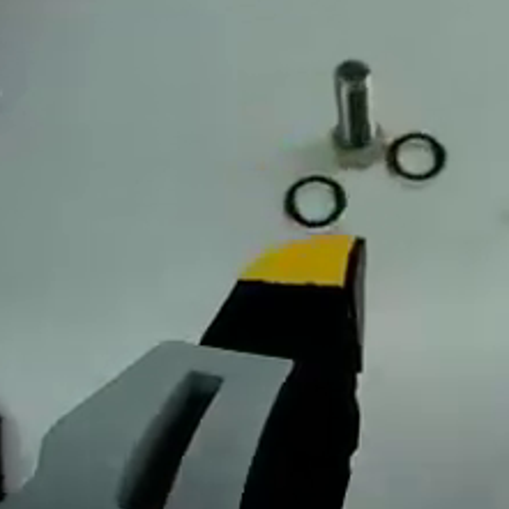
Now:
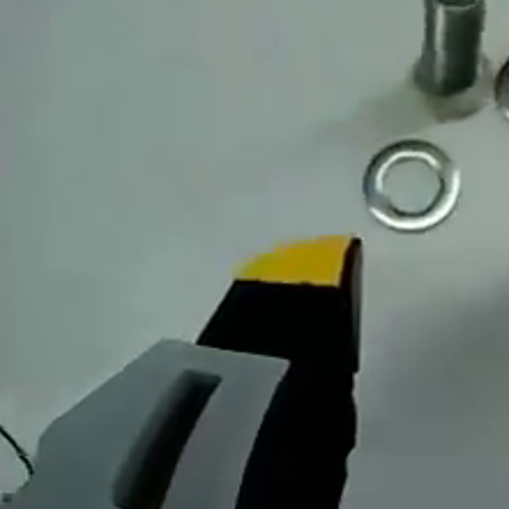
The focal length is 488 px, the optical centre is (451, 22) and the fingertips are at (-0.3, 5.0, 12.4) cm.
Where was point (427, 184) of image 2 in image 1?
[328, 206]
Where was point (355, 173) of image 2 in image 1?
[279, 192]
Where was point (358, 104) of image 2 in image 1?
[284, 147]
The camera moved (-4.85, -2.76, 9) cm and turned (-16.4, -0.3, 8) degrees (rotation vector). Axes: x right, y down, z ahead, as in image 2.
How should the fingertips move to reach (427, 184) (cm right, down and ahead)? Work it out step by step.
Match in image 1: (328, 206)
Lens distortion: too large to triangulate
Depth ≈ 17.8 cm
Right of the camera ≈ -0.9 cm
Down from the camera ≈ 6.2 cm
Offset = (right, down, depth) - fingertips = (-0.9, 6.2, 17.8) - (-0.3, 5.0, 12.4) = (-0.6, 1.2, 5.4) cm
Would the fingertips close on that exact spot? no
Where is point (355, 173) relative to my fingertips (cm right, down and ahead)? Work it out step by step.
Match in image 1: (279, 192)
Lens distortion: too large to triangulate
Depth ≈ 18.0 cm
Right of the camera ≈ -3.7 cm
Down from the camera ≈ 5.9 cm
Offset = (right, down, depth) - fingertips = (-3.7, 5.9, 18.0) - (-0.3, 5.0, 12.4) = (-3.4, 0.9, 5.6) cm
Would the fingertips close on that exact spot? no
